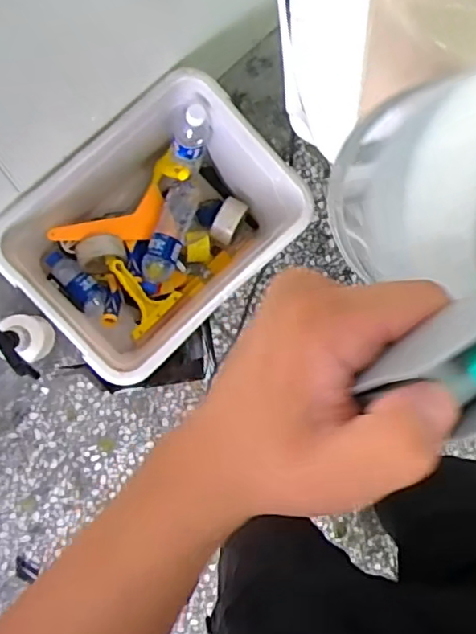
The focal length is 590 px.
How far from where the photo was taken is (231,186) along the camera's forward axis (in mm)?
1123

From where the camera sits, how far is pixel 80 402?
110.2 cm

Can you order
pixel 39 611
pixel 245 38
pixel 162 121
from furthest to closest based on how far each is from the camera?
pixel 245 38 → pixel 162 121 → pixel 39 611

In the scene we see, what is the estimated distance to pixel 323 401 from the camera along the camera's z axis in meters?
0.177

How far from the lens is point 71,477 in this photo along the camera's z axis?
3.586 feet

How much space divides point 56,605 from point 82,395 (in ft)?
2.983

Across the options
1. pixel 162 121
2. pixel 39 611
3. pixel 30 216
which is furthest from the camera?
pixel 162 121

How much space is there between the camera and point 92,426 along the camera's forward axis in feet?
3.669

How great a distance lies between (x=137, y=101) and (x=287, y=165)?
28.2 centimetres

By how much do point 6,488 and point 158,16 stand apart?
0.855 metres

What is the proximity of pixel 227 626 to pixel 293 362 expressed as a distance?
0.509 m

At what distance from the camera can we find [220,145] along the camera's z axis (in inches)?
40.10

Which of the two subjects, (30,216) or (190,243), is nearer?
(30,216)

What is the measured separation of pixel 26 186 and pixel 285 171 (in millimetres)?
412

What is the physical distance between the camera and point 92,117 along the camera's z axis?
3.069ft

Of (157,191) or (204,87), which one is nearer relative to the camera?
(204,87)

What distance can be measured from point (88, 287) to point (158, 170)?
0.246 meters

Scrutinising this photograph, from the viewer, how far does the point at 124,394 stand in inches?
44.13

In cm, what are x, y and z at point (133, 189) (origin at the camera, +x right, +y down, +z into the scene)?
(-20.1, -24.6, 112.8)

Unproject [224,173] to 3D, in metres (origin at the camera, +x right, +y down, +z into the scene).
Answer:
(-0.025, -0.270, 1.100)

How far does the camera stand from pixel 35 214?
0.915m

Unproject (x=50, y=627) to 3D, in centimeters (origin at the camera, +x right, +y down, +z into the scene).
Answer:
(-7.2, 11.9, 22.3)

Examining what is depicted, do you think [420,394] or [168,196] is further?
[168,196]
